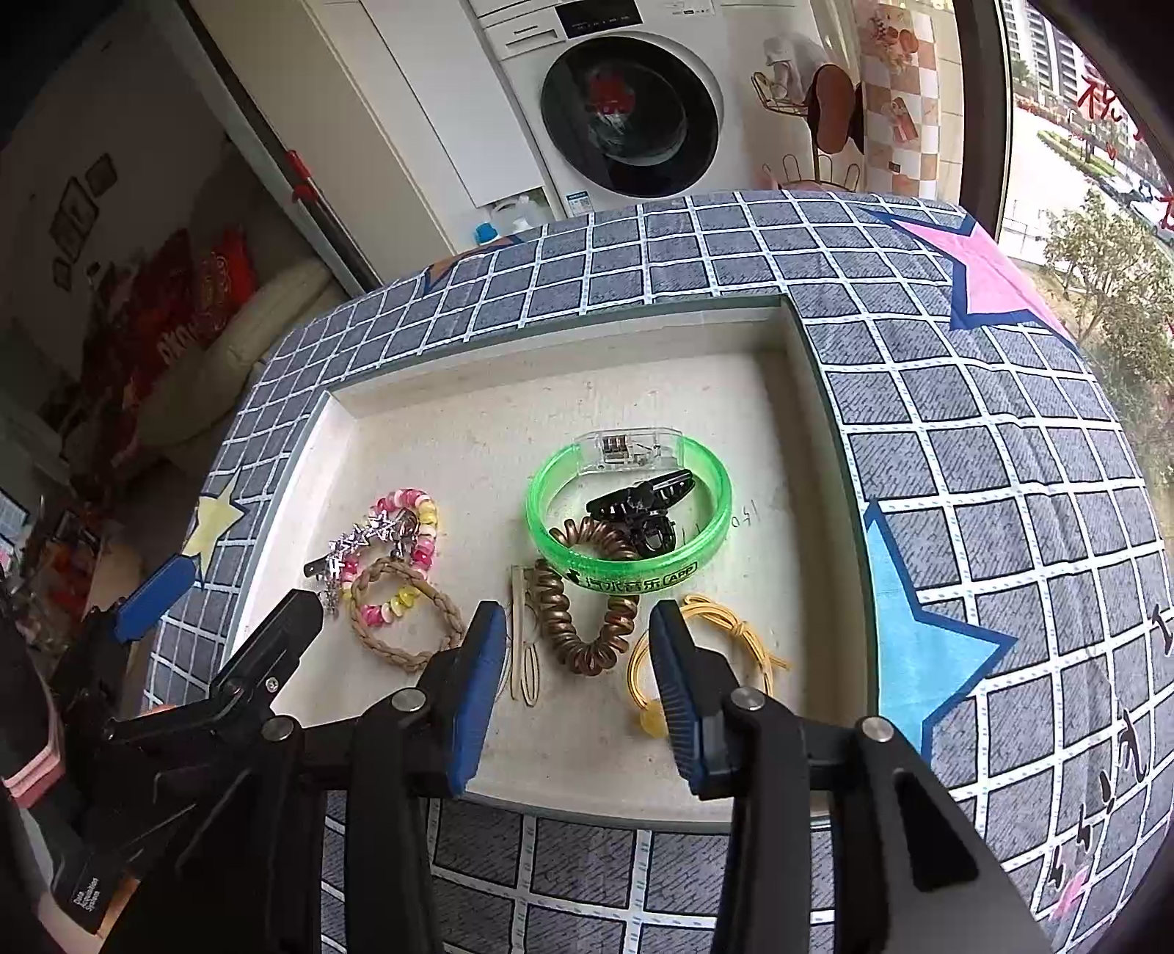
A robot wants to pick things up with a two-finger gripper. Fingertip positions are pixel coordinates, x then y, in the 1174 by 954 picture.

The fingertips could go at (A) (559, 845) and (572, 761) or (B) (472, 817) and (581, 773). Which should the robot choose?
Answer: A

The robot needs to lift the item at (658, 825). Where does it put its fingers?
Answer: [[597, 842], [605, 772]]

